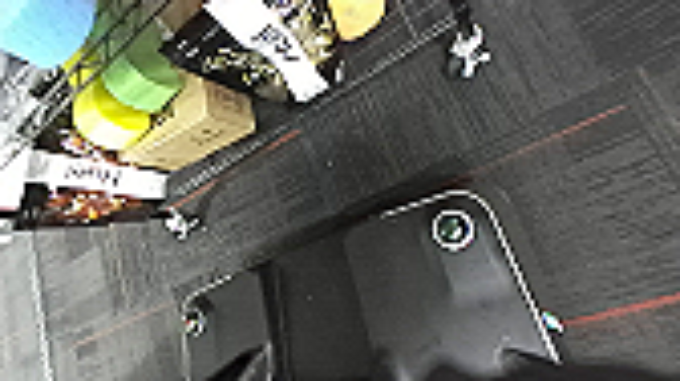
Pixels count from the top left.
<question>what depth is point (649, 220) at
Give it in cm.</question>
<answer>60.5</answer>
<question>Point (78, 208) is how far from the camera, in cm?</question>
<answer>75.7</answer>
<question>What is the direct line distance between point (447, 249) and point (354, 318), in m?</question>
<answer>0.198</answer>
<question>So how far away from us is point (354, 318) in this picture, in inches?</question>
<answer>22.8</answer>
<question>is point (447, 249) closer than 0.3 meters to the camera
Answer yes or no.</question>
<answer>no</answer>
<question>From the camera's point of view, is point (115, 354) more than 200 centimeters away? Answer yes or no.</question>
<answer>no</answer>
